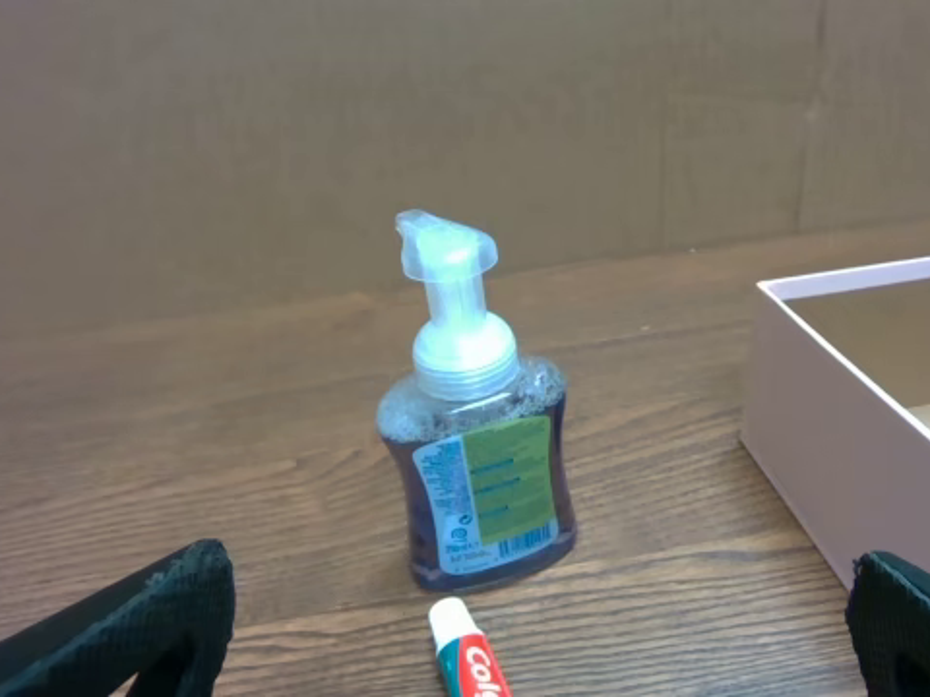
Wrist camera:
Lining up the fingers on the toothpaste tube located at (467,663) means moving them 3.0 cm to the left and 14.5 cm down.
The horizontal offset in the image from the tool tip to the soap pump bottle located at (477,455) is 2.8 cm to the left.
The forward distance from the fingertips along the tool axis to the soap pump bottle located at (477,455) is 14.2 cm.
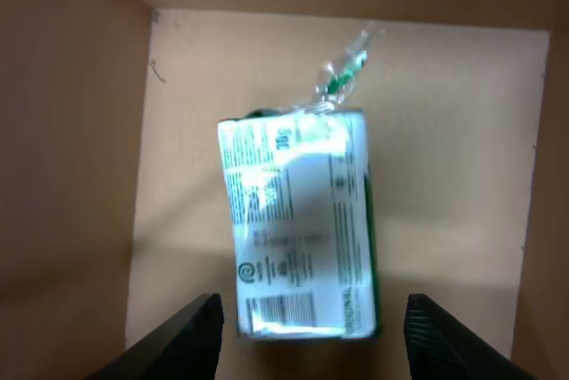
Lining up the fingers on the green-and-white wrapped packet located at (301,228) means moving them 0.2 cm to the left and 0.6 cm up.
The forward distance from the fingertips along the tool axis to the green-and-white wrapped packet located at (301,228) is 3.7 cm.
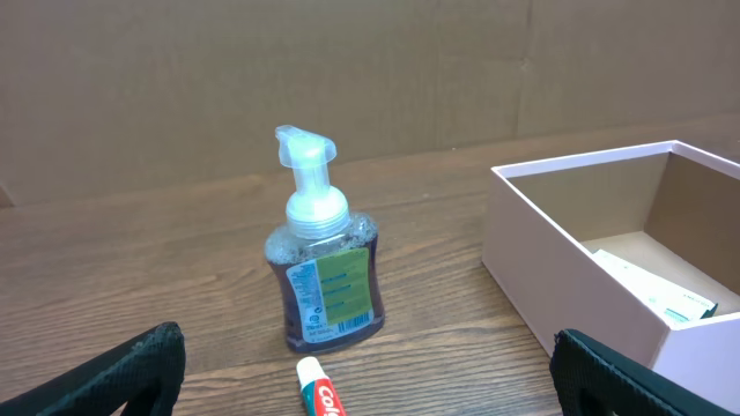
Lining up the fingers on the toothpaste cap located at (309,369) means moving them 4.3 cm to the left and 14.6 cm down.
The forward distance from the fingertips along the tool axis to the toothpaste cap located at (309,369) is 11.7 cm.
